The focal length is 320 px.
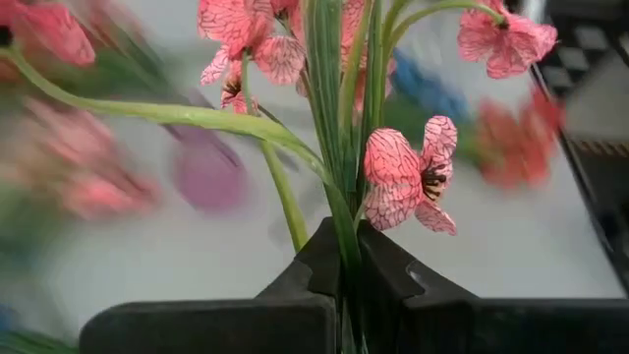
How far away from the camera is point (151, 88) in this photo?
36.5cm

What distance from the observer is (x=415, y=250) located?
29.8 centimetres

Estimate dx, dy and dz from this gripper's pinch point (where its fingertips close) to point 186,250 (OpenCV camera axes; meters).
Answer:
(-0.126, 0.043, 0.170)

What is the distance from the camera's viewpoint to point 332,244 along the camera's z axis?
84 millimetres

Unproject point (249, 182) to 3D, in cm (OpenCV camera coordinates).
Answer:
(-7.0, 0.3, 32.4)

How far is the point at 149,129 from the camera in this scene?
0.35 metres

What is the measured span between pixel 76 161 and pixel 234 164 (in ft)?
0.48

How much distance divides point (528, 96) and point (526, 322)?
0.50 m

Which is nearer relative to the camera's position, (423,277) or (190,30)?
(423,277)

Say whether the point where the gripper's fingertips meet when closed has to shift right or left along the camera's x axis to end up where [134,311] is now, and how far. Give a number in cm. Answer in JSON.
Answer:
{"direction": "left", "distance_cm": 3.1}

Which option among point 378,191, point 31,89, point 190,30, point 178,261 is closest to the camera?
point 378,191

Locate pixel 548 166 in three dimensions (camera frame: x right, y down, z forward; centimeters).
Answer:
(26.4, -1.5, 36.1)

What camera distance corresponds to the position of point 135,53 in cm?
37.4

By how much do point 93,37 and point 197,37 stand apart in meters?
0.13

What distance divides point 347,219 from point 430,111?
303 millimetres

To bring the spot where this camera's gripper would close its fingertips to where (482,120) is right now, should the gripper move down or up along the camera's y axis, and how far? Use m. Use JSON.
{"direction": "up", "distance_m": 0.086}

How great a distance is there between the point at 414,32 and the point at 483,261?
0.34m

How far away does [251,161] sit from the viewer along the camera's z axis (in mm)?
338

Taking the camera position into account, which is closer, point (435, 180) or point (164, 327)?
point (164, 327)

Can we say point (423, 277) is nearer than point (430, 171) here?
Yes

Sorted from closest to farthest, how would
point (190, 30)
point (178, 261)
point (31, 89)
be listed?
point (178, 261), point (31, 89), point (190, 30)

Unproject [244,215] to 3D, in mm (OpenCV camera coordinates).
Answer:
(-70, 34, 303)

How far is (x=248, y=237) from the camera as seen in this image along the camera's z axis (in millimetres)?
291

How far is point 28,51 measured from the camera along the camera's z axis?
1.058 ft

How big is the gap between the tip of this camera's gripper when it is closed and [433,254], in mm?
217

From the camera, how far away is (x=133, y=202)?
11.84 inches

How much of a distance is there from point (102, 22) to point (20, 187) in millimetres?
228
